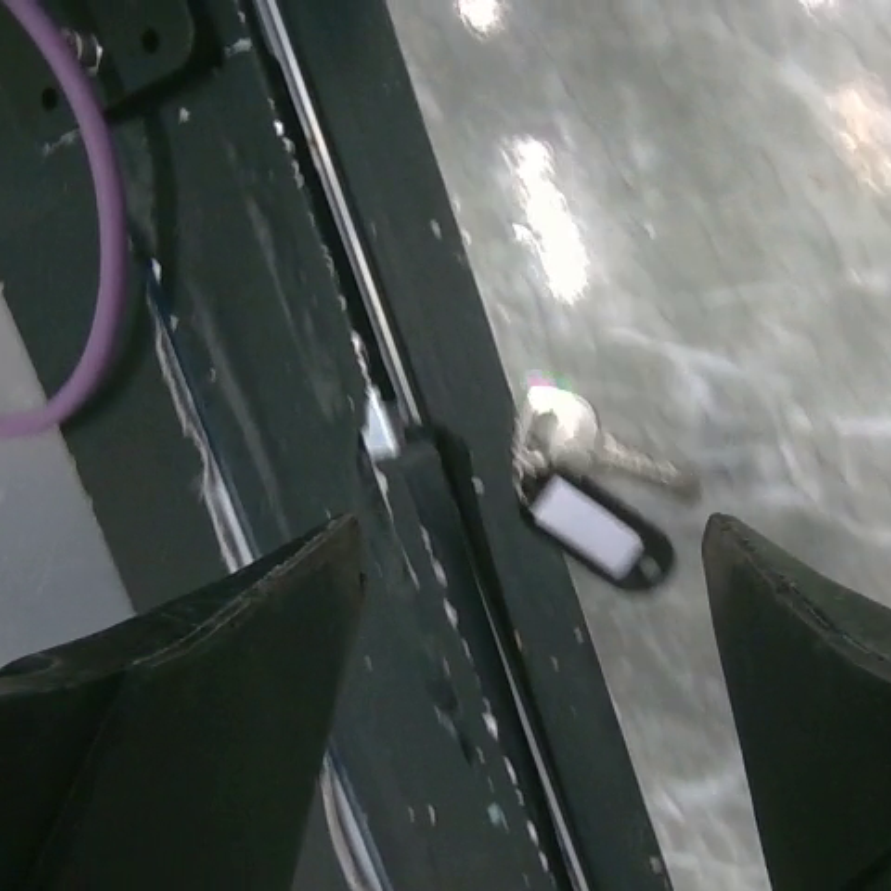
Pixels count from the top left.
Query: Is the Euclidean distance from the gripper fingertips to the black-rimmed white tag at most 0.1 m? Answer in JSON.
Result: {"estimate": true}
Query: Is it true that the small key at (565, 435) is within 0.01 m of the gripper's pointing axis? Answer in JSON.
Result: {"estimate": false}
